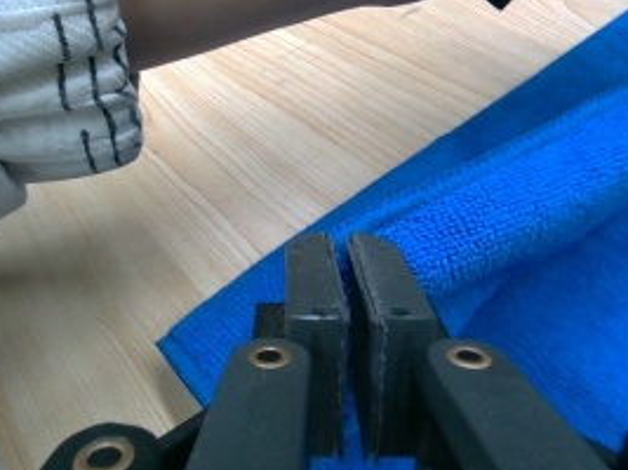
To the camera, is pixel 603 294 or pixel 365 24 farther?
pixel 365 24

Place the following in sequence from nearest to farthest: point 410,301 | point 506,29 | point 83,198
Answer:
point 410,301, point 83,198, point 506,29

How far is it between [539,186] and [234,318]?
0.358 ft

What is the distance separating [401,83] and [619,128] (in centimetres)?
13.2

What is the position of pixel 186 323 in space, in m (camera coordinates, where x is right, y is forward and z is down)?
(-0.047, 0.188, 0.033)

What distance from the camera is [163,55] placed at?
15.1 cm

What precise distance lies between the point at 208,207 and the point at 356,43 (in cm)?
14.5

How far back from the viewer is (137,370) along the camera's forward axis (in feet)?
0.602

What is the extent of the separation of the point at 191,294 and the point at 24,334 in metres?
0.069

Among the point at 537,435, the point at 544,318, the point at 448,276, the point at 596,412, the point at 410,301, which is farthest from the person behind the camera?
the point at 544,318

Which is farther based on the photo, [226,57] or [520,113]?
[226,57]

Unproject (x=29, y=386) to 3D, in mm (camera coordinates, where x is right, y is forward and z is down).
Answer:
(-106, 183, 56)

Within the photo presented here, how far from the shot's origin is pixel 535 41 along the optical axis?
288 mm

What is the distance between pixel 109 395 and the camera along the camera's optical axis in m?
0.178

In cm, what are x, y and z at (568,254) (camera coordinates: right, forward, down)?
(9.4, 19.3, 0.7)

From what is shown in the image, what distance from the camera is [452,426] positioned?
0.201 ft

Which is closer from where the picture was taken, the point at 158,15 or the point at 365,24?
the point at 158,15

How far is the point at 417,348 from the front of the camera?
0.256 feet

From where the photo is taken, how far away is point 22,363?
19.0 centimetres

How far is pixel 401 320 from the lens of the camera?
0.077 m

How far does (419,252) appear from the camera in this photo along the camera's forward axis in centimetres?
12.8

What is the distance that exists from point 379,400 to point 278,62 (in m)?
0.259

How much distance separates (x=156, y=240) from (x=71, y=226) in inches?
1.80
